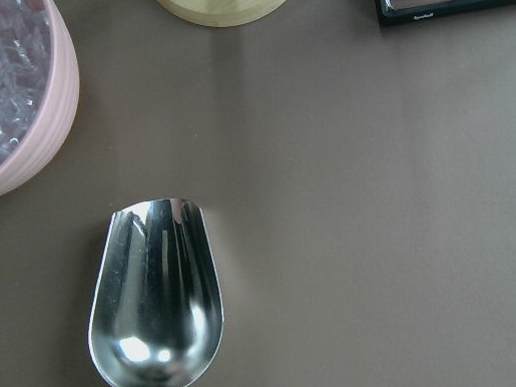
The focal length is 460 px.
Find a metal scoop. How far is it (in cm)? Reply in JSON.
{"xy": [156, 314], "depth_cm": 34.3}
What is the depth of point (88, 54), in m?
0.387
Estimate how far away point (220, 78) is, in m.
0.381
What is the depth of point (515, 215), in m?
0.364
